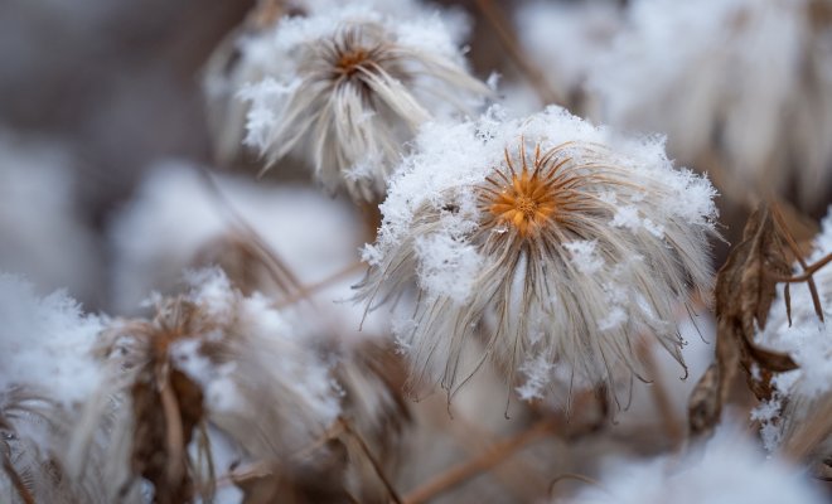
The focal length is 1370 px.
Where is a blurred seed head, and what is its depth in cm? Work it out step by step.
Location: (354, 93)
Endpoints: (248, 126), (463, 63)
Size in pixels = √((463 − 248)² + (126 − 63)²) = 224 px
Physical size ≈ 3.7 cm
Distance from the camera = focal length × physical size / size in pixels = 1370 × 3.7 / 224 = 22.6 cm
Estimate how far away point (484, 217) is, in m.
0.20
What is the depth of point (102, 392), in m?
0.20
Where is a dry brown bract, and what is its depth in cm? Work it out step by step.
Location: (746, 316)
Endpoints: (709, 435), (777, 211)
Size in pixels = √((777 − 709)² + (435 − 211)²) = 234 px
Physical size ≈ 3.3 cm
Distance from the camera = focal length × physical size / size in pixels = 1370 × 3.3 / 234 = 19.3 cm
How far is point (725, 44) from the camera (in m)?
0.28
